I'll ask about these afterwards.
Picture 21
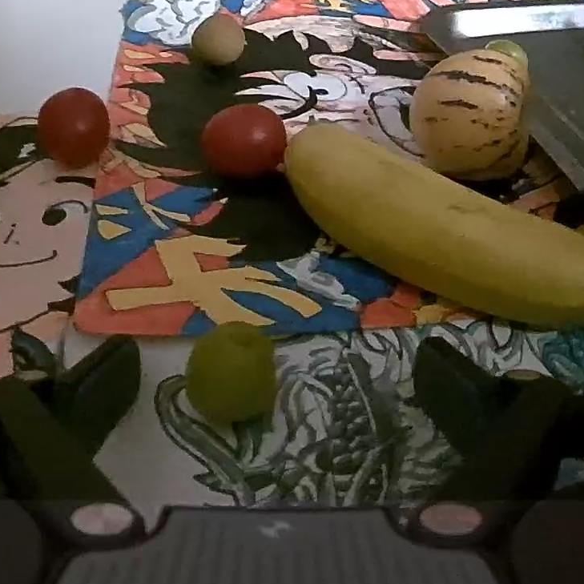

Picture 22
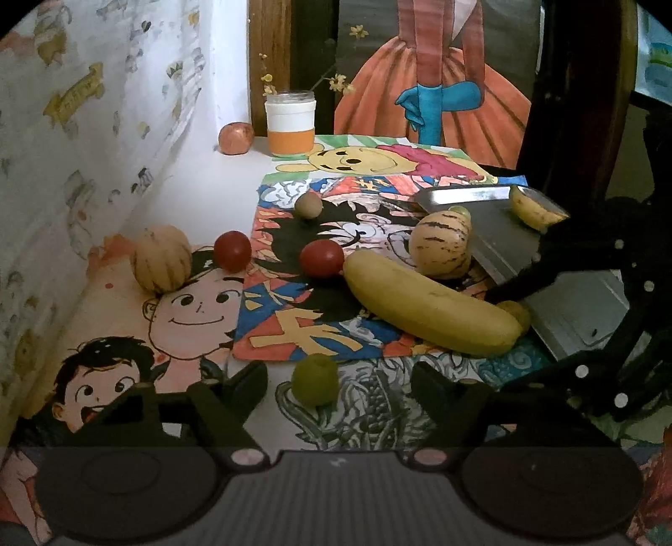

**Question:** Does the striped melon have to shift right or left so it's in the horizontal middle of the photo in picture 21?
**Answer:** Left

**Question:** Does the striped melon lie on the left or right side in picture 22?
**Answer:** Right

